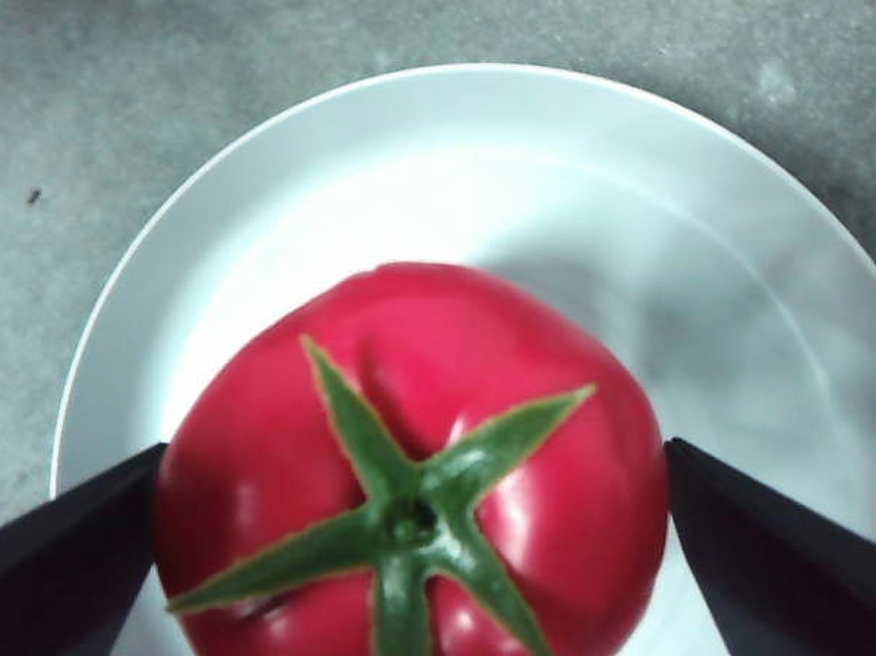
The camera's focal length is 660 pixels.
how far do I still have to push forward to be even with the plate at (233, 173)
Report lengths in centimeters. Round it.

Roughly 5 centimeters.

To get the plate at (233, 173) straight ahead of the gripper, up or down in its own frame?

You'd move up.

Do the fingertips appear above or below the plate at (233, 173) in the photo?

In the photo, the fingertips are below the plate at (233, 173).

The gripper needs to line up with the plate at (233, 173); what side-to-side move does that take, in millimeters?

Just about 44 millimeters to the left.

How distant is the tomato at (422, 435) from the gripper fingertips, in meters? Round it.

Around 0.04 meters, I'd say.

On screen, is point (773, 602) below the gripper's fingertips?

Yes.

